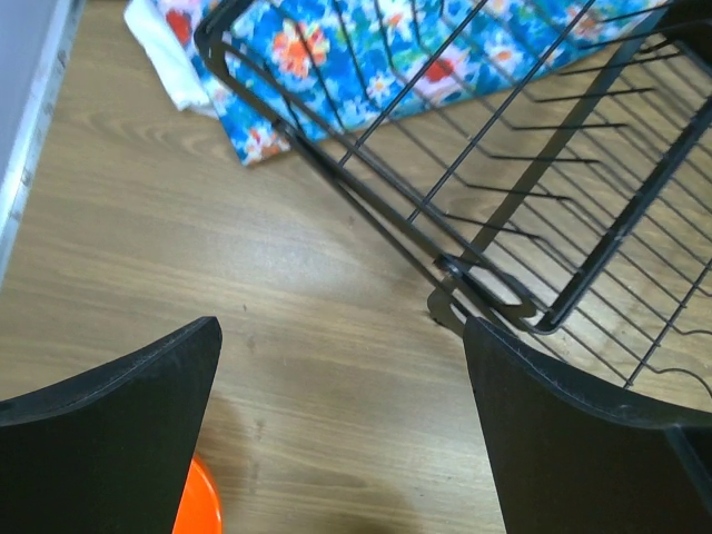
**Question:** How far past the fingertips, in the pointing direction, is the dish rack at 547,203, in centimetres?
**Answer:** ~17.3 centimetres

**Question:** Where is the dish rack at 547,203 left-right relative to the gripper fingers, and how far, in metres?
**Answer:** 0.152 metres to the right

